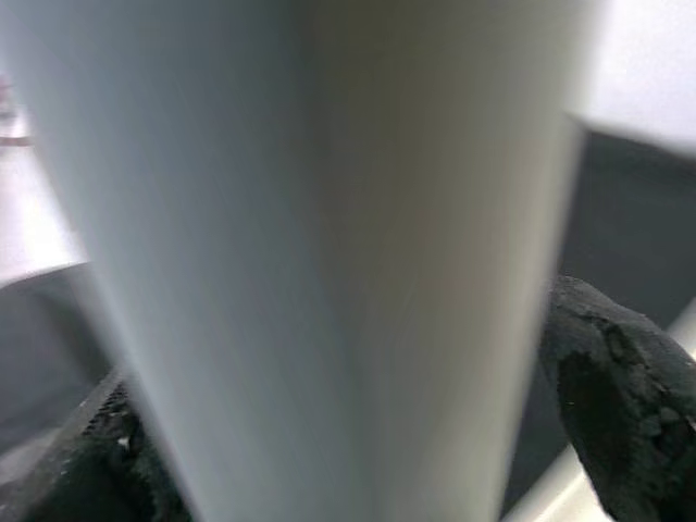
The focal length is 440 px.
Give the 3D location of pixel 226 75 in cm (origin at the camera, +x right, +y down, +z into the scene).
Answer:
(-1.2, -1.8, 4.3)

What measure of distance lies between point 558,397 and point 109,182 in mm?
74

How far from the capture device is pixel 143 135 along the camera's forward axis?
4.6 cm

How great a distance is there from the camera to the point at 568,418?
72 millimetres

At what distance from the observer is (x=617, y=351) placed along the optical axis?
0.07m

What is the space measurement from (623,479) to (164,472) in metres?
0.07

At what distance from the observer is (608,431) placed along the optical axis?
0.213 feet

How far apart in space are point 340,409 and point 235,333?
0.056 ft

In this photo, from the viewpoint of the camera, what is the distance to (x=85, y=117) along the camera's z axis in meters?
0.05

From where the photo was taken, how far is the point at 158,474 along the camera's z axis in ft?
0.21

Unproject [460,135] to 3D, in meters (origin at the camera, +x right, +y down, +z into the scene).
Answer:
(0.013, -0.014, 0.050)

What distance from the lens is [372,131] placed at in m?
0.05

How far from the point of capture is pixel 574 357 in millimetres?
71

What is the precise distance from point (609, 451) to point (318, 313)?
0.05 metres

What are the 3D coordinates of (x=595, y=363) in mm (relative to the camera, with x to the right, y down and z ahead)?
(38, 17, 68)

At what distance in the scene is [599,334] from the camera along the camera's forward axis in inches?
2.67

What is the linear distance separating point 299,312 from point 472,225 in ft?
0.08
